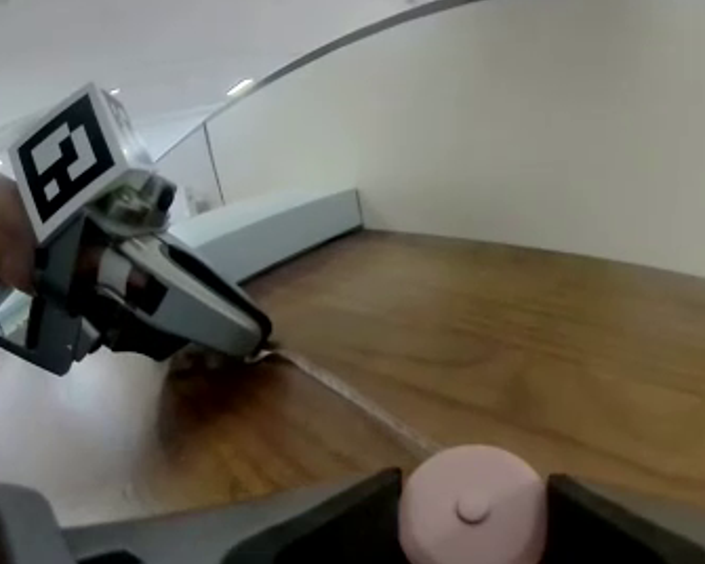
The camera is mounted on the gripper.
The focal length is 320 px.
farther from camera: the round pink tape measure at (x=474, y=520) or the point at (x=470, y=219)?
point at (x=470, y=219)
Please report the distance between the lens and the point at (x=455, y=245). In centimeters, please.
34
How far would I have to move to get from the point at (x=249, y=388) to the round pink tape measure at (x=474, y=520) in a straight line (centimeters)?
16
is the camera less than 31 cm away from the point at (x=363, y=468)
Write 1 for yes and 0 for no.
1
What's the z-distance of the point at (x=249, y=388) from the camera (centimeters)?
20
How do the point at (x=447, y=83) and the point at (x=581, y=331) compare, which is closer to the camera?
point at (x=581, y=331)
